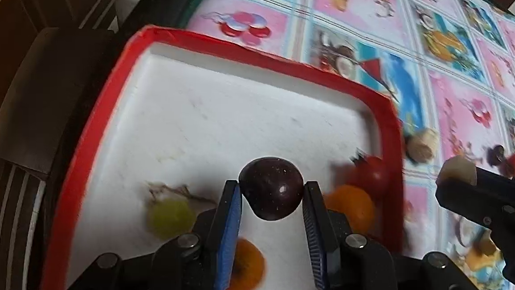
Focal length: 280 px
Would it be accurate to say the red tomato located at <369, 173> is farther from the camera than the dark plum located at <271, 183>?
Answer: yes
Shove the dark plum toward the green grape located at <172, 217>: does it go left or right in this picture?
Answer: left
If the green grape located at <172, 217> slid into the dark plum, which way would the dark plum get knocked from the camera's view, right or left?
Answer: right
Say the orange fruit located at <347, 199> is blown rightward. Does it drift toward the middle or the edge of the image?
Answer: the edge
